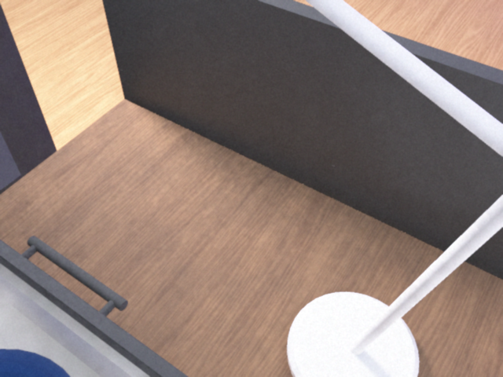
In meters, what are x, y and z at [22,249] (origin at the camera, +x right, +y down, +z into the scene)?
(-0.260, 0.069, 0.595)

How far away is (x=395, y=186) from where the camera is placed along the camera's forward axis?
0.59m

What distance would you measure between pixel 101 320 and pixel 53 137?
1.57 metres

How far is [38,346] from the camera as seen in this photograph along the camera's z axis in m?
0.50

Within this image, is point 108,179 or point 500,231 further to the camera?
point 108,179

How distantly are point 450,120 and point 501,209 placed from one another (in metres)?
0.23

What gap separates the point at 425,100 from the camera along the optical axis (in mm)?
494

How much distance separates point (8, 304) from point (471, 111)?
47.4cm

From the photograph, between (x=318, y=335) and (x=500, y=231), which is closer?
(x=318, y=335)

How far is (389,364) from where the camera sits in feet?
1.61

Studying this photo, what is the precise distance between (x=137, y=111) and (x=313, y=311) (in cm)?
39.8

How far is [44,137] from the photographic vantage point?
1.02m

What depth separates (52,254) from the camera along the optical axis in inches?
19.89

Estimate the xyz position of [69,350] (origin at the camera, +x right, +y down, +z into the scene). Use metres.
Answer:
(-0.172, 0.154, 0.496)

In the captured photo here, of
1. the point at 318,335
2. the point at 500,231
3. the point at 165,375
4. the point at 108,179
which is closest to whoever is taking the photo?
the point at 165,375

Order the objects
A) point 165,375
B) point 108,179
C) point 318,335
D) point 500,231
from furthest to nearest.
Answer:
point 108,179, point 500,231, point 318,335, point 165,375

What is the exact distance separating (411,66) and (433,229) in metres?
0.37

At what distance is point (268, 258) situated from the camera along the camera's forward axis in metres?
0.59

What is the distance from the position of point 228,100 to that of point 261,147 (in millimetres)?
74

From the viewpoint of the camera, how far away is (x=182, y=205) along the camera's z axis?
638 millimetres

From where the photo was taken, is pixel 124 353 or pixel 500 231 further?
pixel 500 231

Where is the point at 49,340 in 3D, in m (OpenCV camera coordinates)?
(-0.196, 0.147, 0.507)

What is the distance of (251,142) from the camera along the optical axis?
684mm
